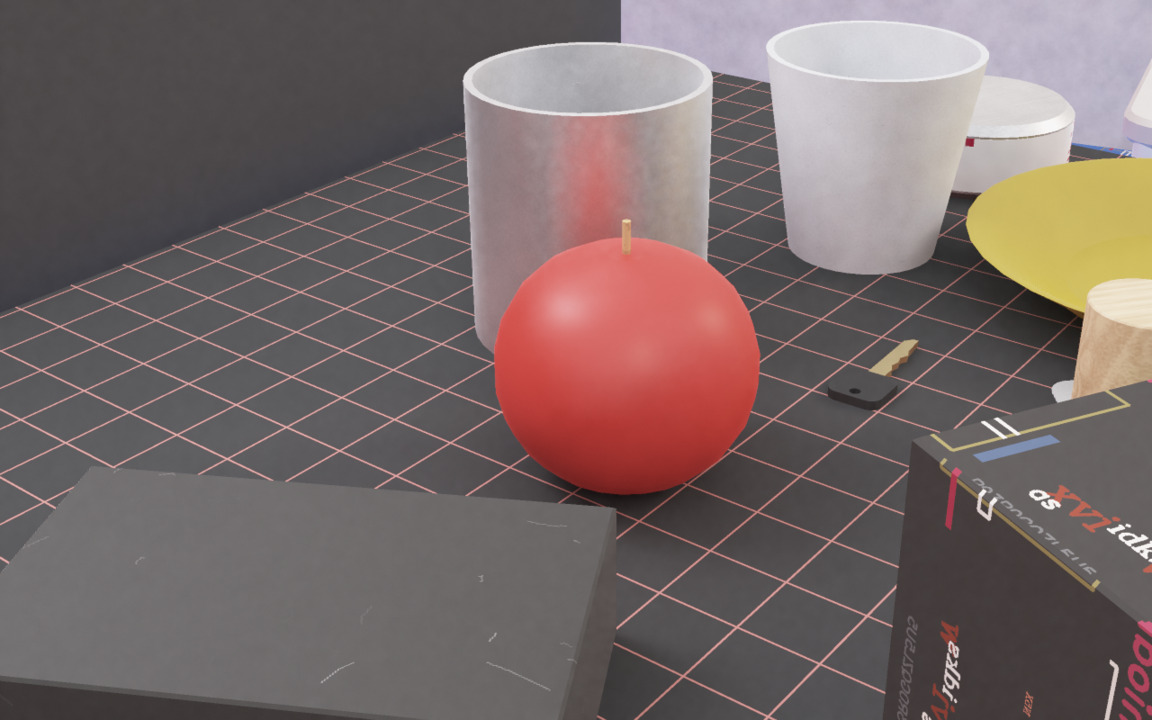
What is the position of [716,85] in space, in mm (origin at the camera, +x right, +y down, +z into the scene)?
(79, -154, 835)

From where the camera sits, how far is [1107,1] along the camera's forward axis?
2.712 meters

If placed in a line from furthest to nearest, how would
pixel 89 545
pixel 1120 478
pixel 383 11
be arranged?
1. pixel 383 11
2. pixel 89 545
3. pixel 1120 478

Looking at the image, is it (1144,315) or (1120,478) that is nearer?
(1120,478)

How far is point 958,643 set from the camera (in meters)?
0.256

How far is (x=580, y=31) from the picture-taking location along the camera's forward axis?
87.3 centimetres

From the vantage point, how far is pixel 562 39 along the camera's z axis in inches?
33.91

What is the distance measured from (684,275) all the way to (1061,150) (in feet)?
1.027

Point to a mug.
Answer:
(580, 158)

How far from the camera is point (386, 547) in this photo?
0.368m

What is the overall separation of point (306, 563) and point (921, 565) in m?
0.162

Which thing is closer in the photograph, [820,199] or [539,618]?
[539,618]

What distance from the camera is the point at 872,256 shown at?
0.602 meters

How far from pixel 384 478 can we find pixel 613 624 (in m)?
0.111

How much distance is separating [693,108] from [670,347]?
118 millimetres

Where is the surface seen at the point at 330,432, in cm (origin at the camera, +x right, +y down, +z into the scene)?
(-8.2, 2.4, 50.0)

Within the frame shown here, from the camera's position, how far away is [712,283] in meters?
0.439

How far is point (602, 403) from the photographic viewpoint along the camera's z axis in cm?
42.2

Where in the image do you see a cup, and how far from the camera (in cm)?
(870, 138), 57.1 cm
